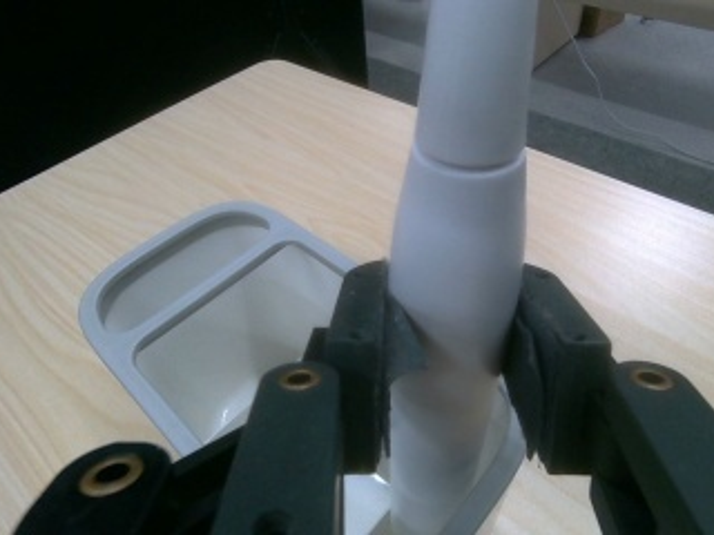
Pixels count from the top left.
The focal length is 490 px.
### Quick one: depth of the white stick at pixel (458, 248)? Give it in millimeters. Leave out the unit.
79

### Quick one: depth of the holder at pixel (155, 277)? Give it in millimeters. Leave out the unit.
187

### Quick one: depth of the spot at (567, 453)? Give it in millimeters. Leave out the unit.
73

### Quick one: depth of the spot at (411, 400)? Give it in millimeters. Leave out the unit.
94

